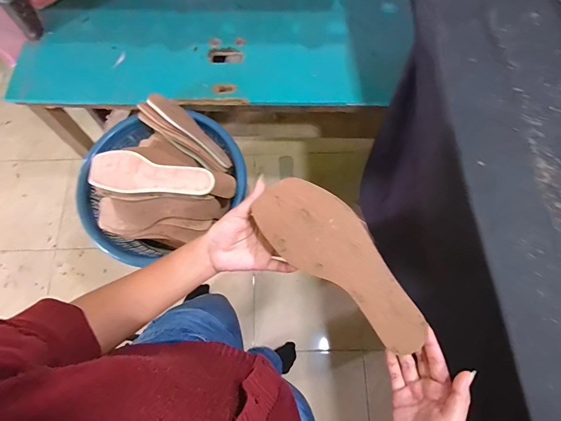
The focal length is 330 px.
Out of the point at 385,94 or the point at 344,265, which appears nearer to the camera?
the point at 344,265

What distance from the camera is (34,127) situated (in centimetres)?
151.9

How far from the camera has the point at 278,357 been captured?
1.155 m

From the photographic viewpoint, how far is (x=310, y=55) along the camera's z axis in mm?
885

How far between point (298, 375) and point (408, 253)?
2.082 ft

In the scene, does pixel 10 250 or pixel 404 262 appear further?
pixel 10 250

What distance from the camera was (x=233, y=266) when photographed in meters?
0.393

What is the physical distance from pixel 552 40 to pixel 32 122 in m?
1.888

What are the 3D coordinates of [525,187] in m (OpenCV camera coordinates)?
(0.337, -0.032, 0.449)

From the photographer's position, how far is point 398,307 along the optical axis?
1.149ft

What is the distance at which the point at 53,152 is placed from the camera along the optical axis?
1609 millimetres

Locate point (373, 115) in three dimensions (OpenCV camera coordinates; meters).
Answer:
(0.339, -0.348, 1.194)

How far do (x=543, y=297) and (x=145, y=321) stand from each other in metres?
0.484

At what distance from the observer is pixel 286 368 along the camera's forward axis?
1191 millimetres

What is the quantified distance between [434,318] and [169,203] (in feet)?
2.029

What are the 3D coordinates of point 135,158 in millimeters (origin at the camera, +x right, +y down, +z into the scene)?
(-299, -106, 670)

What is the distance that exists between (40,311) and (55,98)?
723 millimetres

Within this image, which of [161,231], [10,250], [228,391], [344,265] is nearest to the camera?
[228,391]

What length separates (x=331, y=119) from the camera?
3.965ft

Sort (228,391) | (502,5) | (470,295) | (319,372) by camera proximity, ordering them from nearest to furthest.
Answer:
(228,391) < (502,5) < (470,295) < (319,372)

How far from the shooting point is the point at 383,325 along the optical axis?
354mm

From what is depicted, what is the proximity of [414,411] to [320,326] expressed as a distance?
945 millimetres

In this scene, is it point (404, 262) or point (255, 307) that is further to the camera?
point (255, 307)
